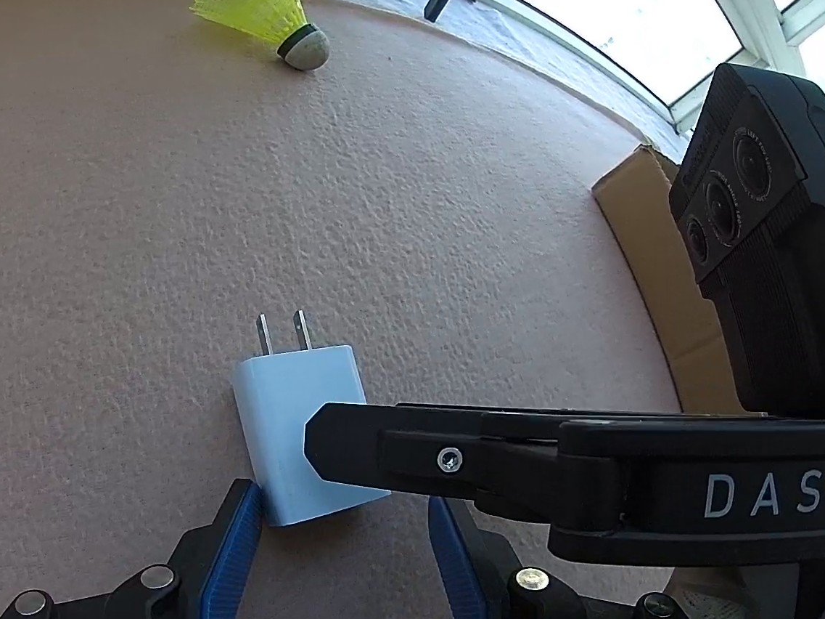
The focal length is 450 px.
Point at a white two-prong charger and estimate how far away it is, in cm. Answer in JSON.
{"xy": [297, 431], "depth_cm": 12.5}
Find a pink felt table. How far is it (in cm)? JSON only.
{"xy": [54, 278], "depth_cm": 12.1}
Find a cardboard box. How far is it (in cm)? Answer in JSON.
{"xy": [657, 264], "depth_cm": 26.8}
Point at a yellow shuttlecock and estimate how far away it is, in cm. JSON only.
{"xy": [265, 6], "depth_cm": 17.2}
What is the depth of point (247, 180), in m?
0.16
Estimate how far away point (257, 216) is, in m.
0.16
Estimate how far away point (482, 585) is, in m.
0.08
